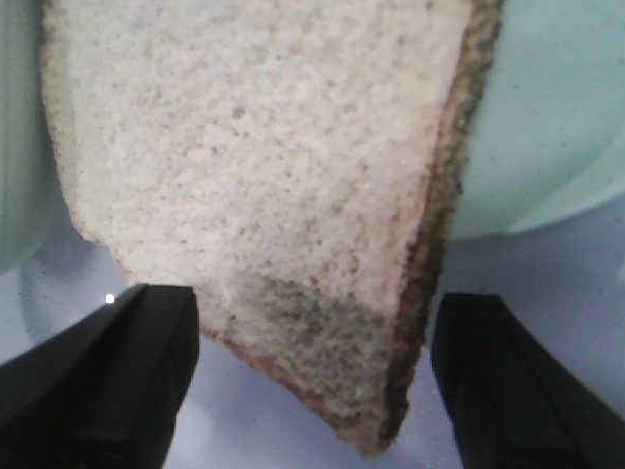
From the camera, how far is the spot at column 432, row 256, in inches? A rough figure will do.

4 in

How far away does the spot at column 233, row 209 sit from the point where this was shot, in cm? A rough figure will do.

12 cm

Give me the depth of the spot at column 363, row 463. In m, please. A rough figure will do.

0.16 m

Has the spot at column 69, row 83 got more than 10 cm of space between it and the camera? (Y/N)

Y

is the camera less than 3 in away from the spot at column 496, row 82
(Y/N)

N

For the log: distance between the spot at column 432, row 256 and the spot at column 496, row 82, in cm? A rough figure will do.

5 cm

